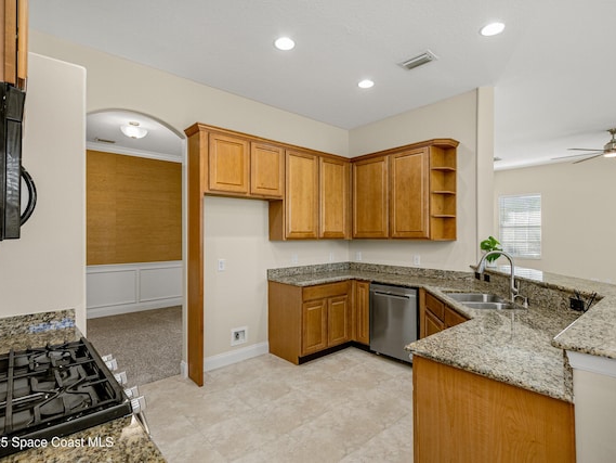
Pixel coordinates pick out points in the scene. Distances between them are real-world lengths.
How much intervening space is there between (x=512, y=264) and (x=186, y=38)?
3072 millimetres

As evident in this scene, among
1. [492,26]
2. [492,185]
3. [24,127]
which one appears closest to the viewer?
[24,127]

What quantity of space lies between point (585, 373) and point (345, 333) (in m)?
3.11

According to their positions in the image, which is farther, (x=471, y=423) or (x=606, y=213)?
(x=606, y=213)

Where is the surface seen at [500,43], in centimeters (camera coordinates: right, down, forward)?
(158, -154, 265)

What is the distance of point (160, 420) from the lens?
2545mm

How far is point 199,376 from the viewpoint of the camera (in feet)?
10.2

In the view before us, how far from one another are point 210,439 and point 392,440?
1265mm

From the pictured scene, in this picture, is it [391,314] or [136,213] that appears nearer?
[391,314]

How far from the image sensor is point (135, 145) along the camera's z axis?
579cm

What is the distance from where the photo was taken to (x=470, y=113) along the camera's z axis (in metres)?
3.56

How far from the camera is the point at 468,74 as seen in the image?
316 cm

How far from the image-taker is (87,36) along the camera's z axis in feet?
8.56

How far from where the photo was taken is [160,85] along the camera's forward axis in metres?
3.19

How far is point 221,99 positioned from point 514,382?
3.58 meters

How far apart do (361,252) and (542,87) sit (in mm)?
2855

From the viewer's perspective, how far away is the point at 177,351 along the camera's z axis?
405 cm

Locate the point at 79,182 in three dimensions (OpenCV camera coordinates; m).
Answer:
(-1.25, -0.27, 1.83)

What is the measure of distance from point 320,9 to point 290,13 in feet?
0.71

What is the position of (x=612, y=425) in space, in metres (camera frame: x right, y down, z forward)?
(0.90, 0.57, 0.95)

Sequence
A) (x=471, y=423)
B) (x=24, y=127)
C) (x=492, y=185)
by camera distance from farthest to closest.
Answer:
(x=492, y=185), (x=24, y=127), (x=471, y=423)

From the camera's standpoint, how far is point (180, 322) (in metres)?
5.38

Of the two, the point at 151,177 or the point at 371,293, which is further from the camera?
the point at 151,177
